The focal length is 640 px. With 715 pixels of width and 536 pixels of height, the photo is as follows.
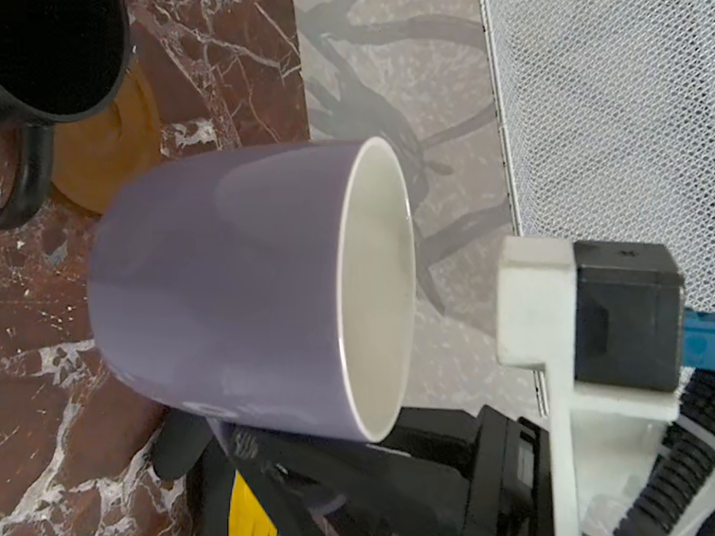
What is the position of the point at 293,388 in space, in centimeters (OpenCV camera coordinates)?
(-1.9, 3.0, 17.9)

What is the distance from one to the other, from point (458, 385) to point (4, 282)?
483mm

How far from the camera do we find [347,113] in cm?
71.1

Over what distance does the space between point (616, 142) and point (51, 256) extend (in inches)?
19.36

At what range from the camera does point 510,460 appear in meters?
0.229

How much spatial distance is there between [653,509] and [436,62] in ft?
1.806

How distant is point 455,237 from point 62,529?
0.451 m

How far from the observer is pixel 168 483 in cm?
42.7

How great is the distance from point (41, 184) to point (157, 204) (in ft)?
0.260

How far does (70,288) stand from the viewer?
1.192 feet

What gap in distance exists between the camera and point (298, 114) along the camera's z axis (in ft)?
2.064

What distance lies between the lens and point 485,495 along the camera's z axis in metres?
0.206

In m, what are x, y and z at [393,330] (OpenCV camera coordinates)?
(0.012, 0.021, 0.243)

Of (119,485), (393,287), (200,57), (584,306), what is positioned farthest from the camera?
(200,57)

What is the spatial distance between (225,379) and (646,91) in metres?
0.521

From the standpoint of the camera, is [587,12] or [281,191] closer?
[281,191]

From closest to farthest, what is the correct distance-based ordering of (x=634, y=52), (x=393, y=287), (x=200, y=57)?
(x=393, y=287) → (x=200, y=57) → (x=634, y=52)

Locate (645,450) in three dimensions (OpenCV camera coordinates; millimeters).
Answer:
(76, 45, 187)

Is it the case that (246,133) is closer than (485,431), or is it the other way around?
(485,431)

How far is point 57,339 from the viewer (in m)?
0.353

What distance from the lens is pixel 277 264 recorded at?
0.171 m

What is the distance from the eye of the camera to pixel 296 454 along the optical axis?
0.214m

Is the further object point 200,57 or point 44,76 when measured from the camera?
point 200,57
